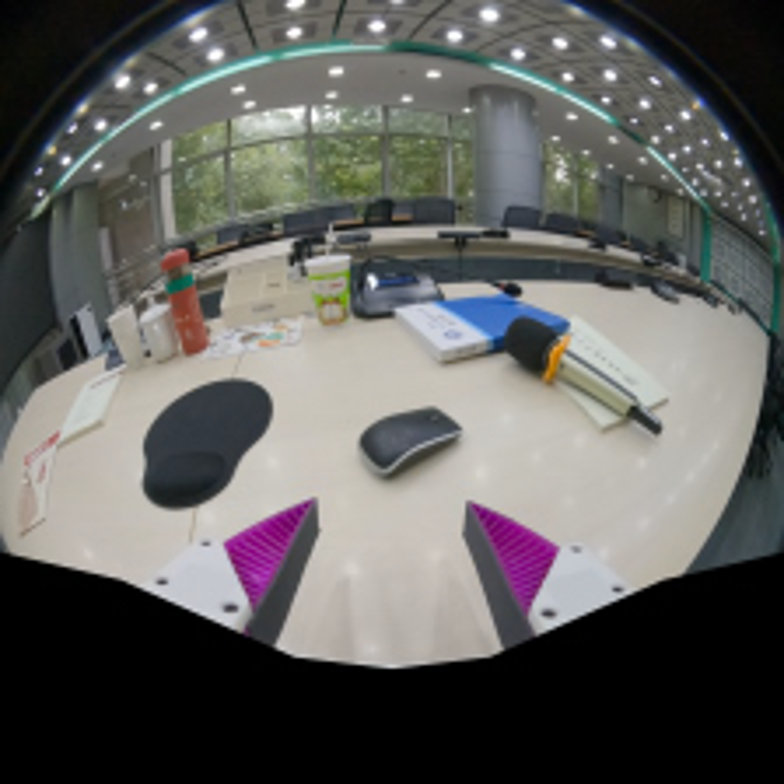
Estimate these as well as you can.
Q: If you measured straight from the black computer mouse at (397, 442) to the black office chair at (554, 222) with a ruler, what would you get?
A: 440.1 cm
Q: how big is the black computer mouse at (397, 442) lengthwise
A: 9.8 cm
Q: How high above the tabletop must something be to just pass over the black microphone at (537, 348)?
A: 6.8 cm
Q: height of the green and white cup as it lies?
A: 13.5 cm
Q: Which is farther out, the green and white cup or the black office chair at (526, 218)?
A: The black office chair
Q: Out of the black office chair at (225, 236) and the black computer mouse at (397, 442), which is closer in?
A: The black computer mouse
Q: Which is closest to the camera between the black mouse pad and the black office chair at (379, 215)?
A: The black mouse pad
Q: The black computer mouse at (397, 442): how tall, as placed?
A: 2.8 cm
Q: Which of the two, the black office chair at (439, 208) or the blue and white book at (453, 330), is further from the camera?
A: The black office chair
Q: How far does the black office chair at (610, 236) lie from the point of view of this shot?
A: 281.5 cm
